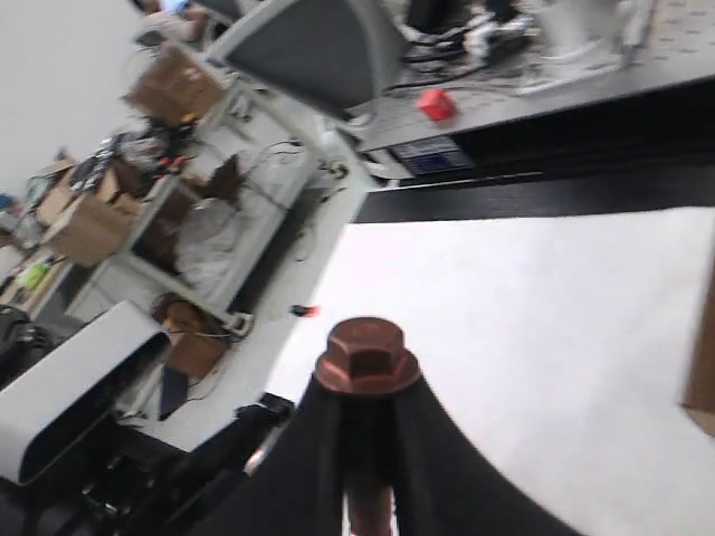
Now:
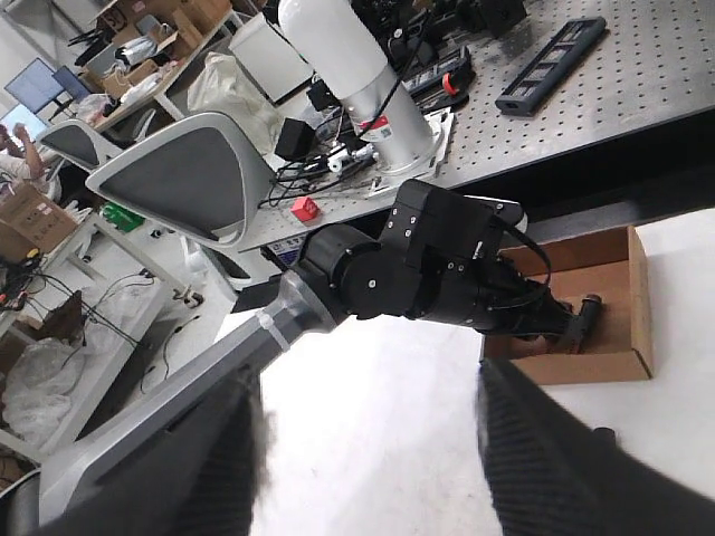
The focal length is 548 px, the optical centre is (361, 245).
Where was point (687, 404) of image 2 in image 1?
out of view
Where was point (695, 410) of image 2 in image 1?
out of view
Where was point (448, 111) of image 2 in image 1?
out of view
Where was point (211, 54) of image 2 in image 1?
out of view
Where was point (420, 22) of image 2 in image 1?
out of view
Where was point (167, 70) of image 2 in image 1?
out of view
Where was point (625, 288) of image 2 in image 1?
out of view
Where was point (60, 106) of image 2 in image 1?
out of view
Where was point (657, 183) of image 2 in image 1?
out of view
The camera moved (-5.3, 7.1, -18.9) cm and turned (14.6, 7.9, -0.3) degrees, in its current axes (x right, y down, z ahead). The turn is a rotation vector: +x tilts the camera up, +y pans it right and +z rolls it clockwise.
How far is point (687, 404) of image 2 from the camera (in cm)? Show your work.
In image 1: out of view, so can't triangulate
Depth: about 46.6 cm
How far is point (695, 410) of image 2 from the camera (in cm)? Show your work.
In image 1: out of view, so can't triangulate
Depth: about 45.9 cm
